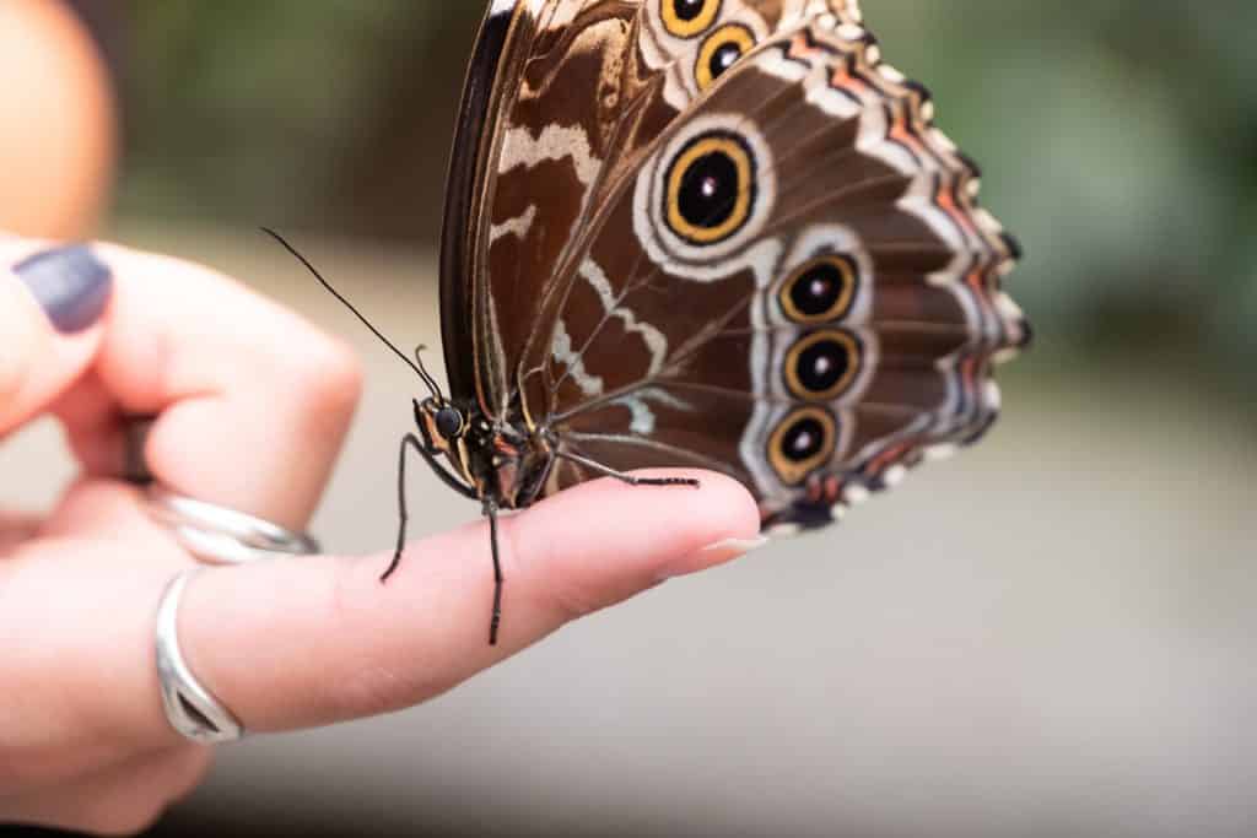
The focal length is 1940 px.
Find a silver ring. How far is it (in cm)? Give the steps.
Position in the image: (185, 684)
Endpoints: (162, 594), (208, 744)
Apparent span = √((208 - 162)² + (744 - 594)²) = 157 px
True span ≈ 1.8 cm
Depth = focal length · true span / apparent span = 1940 · 1.8 / 157 = 22.2 cm
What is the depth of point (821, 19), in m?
0.249
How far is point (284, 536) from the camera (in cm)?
25.5
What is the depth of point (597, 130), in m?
0.237
